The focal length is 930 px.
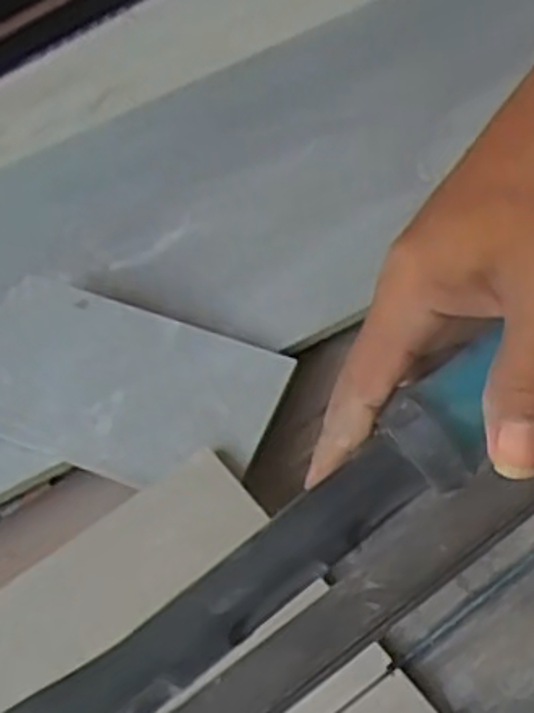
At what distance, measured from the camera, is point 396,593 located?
373 mm

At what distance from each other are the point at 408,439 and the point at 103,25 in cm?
72.5

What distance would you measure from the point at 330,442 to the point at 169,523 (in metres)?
0.225

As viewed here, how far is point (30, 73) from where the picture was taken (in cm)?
90.1

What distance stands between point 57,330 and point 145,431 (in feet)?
0.326

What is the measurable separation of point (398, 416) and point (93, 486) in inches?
12.77

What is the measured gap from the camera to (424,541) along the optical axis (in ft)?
1.240

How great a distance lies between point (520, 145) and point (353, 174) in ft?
1.420

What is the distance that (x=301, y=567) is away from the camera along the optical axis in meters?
0.298

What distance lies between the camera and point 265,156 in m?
0.733

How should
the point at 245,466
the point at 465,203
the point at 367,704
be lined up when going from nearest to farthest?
the point at 465,203
the point at 367,704
the point at 245,466

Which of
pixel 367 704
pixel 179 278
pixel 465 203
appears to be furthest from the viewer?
pixel 179 278

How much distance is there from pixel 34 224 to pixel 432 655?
449mm

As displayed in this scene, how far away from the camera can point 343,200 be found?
692mm

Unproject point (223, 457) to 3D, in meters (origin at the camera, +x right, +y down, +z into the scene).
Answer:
(-0.025, 0.059, 0.549)

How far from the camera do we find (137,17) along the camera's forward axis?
0.928m

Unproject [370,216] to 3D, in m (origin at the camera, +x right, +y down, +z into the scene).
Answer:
(0.074, -0.096, 0.674)

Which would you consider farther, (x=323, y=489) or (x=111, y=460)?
(x=111, y=460)

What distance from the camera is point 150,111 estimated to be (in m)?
0.794

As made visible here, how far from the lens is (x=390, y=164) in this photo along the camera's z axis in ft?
2.346

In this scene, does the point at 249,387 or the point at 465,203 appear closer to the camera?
the point at 465,203

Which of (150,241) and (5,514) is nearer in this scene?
(5,514)

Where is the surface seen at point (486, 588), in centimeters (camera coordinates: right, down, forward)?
(11.4, 12.0, 46.8)
